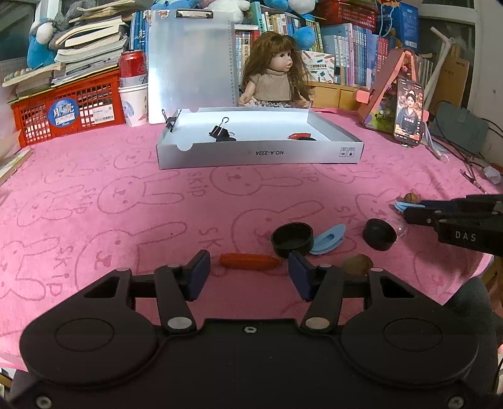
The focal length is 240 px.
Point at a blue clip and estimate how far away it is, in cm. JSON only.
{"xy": [328, 239], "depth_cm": 18.4}
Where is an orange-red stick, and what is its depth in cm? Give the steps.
Pixel: (250, 261)
Opposite edges: (218, 260), (281, 264)
Apparent span = √((281 − 218)² + (264 − 260)²) = 63 px
Real span ≈ 4.6 cm
Depth = focal length × real span ÷ apparent span = 240 × 4.6 ÷ 63 = 17.5 cm
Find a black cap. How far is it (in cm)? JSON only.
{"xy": [292, 239], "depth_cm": 18.6}
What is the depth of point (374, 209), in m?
0.243
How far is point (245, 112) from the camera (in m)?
0.487
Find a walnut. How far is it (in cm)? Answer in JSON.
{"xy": [357, 264], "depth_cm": 15.9}
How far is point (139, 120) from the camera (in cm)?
48.9
